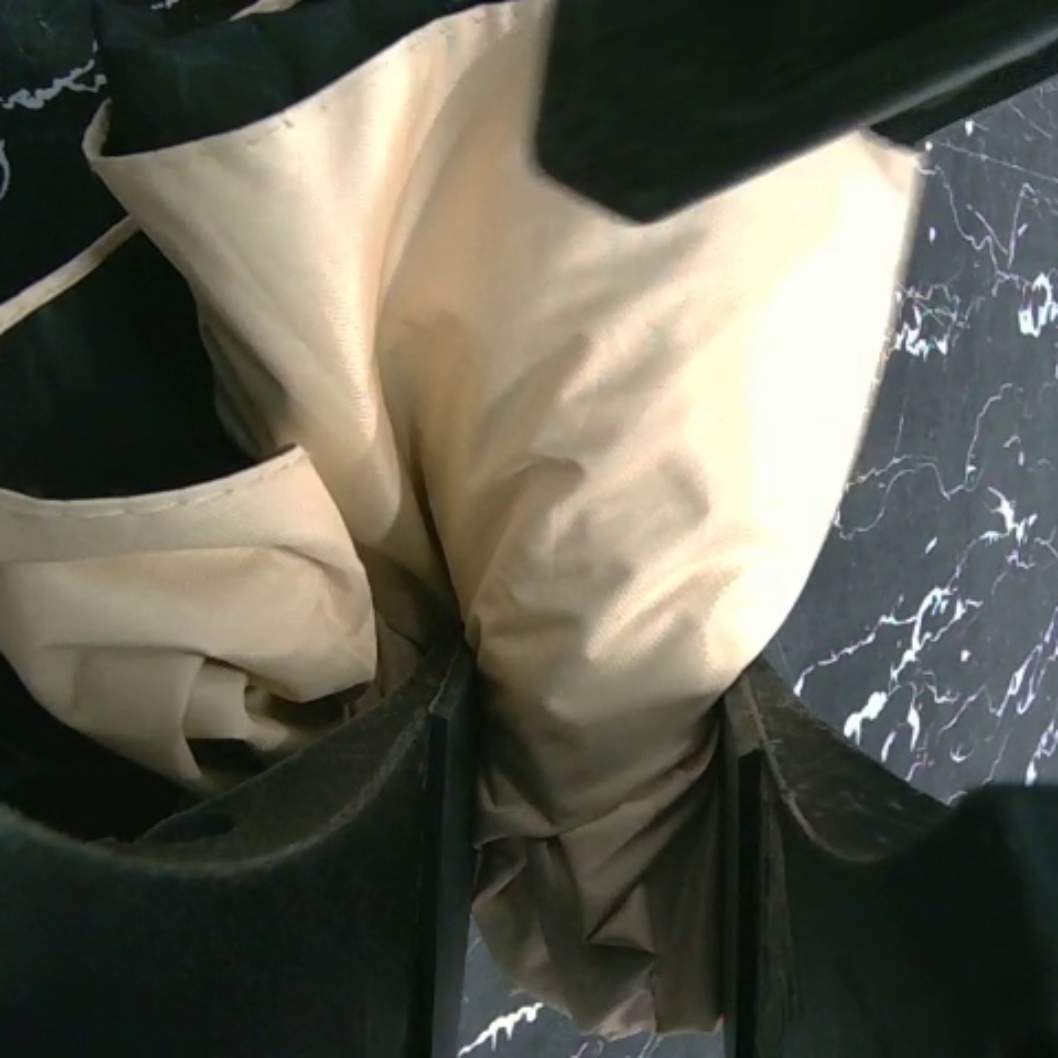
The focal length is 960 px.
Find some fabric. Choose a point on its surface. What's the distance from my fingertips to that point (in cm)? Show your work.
Where the fingertips would meet: at (601, 652), depth ≈ 14.9 cm
Fabric: at (543, 391), depth ≈ 10.3 cm
Ahead = object depth - fingertip depth = 10.3 - 14.9 = -4.6 cm
Right of the fingertips ≈ -0.4 cm
Down from the fingertips ≈ -3.4 cm
Total distance = sqrt(ahead^2 + right^2 + down^2) = sqrt((-4.6)^2 + (-0.4)^2 + (-3.4)^2) = 5.7 cm
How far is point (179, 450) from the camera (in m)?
0.120
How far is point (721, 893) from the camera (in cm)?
11.7
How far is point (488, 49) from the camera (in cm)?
9.6
